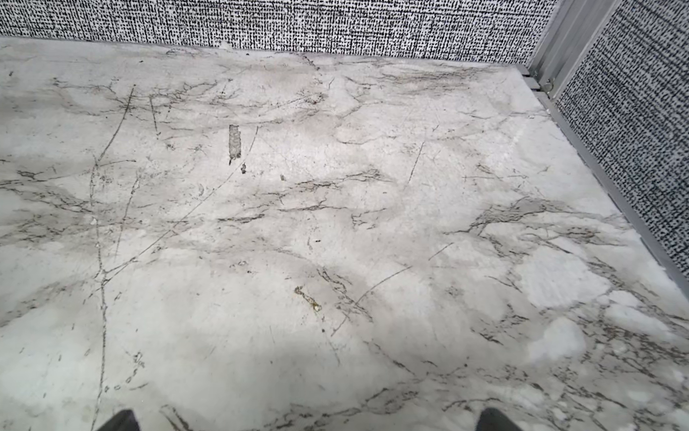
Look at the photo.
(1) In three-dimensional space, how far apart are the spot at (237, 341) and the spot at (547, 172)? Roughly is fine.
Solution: 27 cm
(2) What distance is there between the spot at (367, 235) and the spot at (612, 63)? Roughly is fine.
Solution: 34 cm
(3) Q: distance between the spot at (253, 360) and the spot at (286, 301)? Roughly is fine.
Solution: 4 cm
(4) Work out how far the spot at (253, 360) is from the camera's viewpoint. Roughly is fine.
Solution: 16 cm
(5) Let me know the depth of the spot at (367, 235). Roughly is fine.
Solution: 23 cm
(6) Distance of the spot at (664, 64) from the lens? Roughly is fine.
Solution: 34 cm
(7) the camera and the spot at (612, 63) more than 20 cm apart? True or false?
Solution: True
